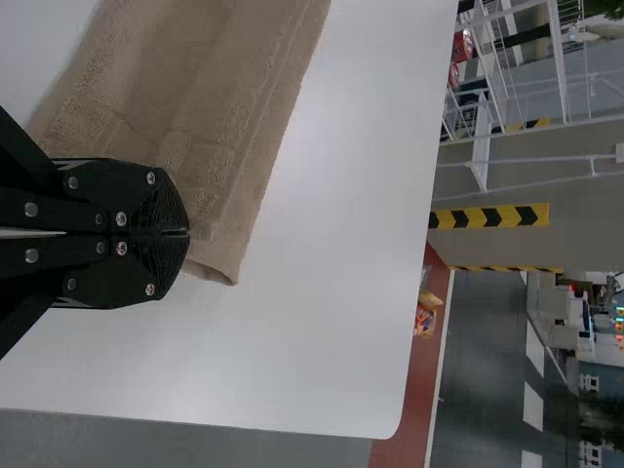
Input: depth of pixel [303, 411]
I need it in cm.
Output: 38.5 centimeters.
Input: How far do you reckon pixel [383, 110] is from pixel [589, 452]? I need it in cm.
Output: 1486.1 centimeters.
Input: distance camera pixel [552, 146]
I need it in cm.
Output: 227.0 centimeters.
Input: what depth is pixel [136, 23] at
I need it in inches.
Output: 10.2 inches.
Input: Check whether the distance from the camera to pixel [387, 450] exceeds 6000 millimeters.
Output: No.
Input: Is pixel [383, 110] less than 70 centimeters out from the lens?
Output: Yes.
